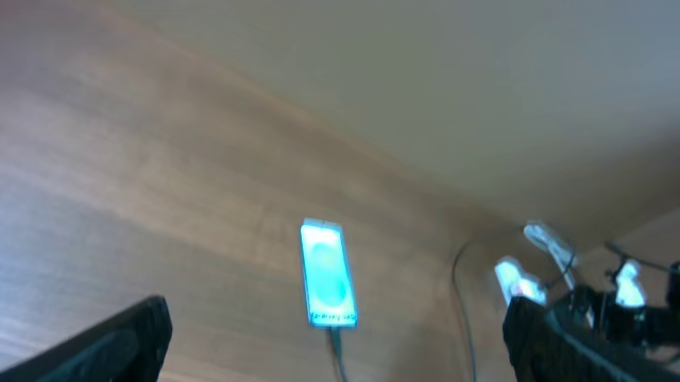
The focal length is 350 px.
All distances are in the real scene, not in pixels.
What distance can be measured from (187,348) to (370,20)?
21.67 inches

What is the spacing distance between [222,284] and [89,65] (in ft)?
1.20

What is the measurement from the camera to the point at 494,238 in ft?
2.67

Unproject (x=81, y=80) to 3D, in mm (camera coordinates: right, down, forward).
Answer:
(-344, -149, 452)

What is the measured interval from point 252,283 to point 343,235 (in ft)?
0.59

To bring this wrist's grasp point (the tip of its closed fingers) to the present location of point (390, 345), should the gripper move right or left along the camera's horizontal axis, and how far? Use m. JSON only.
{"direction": "right", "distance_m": 0.067}

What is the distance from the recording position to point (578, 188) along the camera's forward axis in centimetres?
83.4

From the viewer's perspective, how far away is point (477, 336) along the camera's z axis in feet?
1.86

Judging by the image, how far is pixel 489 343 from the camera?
1.882 feet

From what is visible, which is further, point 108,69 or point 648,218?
point 648,218

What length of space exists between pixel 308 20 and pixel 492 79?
35.9 cm

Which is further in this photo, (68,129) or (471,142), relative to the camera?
(471,142)

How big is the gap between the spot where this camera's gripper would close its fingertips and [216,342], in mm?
305

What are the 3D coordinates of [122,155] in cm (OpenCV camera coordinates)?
(-26.7, -4.5, 41.8)

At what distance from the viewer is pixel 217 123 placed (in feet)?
1.78

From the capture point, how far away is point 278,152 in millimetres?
581

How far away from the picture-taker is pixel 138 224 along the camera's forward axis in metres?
0.38

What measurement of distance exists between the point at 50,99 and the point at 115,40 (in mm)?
172

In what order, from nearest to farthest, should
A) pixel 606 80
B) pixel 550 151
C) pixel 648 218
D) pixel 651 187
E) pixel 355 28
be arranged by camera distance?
pixel 355 28 → pixel 606 80 → pixel 550 151 → pixel 651 187 → pixel 648 218

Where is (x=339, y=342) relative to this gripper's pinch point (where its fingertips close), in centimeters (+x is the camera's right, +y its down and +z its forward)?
(-0.1, 15.1, 32.7)

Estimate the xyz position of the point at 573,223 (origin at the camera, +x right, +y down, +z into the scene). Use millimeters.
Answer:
(624, 84, 917)

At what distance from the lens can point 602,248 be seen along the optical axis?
3.151ft

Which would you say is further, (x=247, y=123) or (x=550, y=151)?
(x=550, y=151)

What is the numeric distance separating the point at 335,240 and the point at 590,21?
1.862 feet

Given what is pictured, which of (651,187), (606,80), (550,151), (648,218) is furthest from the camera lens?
(648,218)

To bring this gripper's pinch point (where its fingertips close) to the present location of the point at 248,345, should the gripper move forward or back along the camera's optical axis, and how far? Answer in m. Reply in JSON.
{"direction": "forward", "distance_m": 0.267}

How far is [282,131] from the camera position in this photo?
2.040 ft
